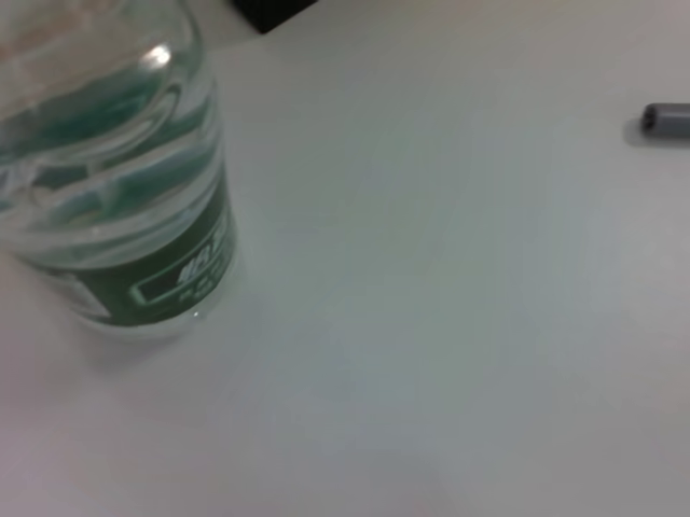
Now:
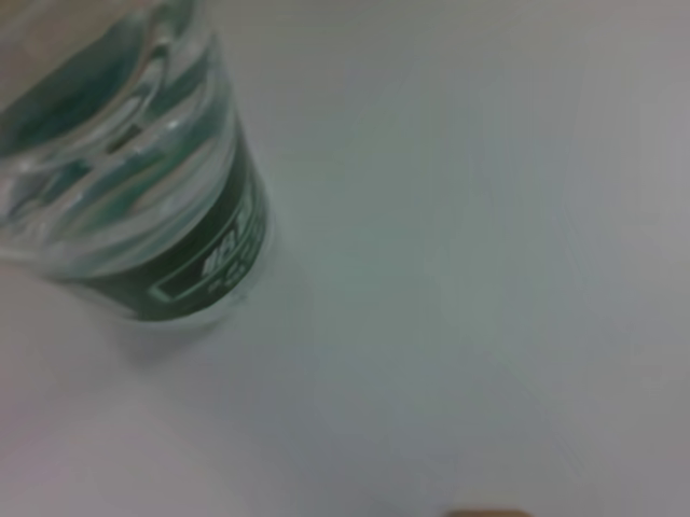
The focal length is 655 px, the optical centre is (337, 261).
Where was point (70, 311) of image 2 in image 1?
[39, 316]
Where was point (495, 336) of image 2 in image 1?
[428, 368]
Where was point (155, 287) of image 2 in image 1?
[136, 286]
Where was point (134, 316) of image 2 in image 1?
[106, 318]
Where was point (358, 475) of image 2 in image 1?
[296, 486]
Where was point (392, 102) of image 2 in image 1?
[353, 157]
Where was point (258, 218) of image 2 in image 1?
[229, 240]
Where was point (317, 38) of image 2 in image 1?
[291, 96]
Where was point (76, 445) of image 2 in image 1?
[30, 441]
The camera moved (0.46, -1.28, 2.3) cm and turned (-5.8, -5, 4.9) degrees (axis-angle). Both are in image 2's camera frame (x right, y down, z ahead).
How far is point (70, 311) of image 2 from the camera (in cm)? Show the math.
Match in image 1: (39, 316)
Lens distortion: small
Without the rotation = (39, 316) rotated by (5.8, 5, -4.9) degrees = (110, 271)
Shift in x = 110 - 70 = 40 px
Pixels from centre = 110 - 337 = -227 px
Depth = (focal length × move right - pixels from centre × move ahead) / shift = (655 × 0.46 - (-227) × 2.3) / 40 = (301.3 - (-522.1)) / 40 = 823.4 / 40 = 20.6 cm
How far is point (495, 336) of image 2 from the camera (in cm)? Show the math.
Match in image 1: (428, 368)
Lens distortion: small
Without the rotation = (428, 368) rotated by (5.8, 5, -4.9) degrees = (492, 291)
Shift in y = 291 - 336 = -45 px
Pixels from centre = 291 - 261 = 30 px
Depth = (focal length × move down - pixels from centre × move ahead) / shift = (655 × (-1.28) - 30 × 2.3) / (-45) = (-838.4 - 69) / (-45) = -907.4 / (-45) = 20.2 cm
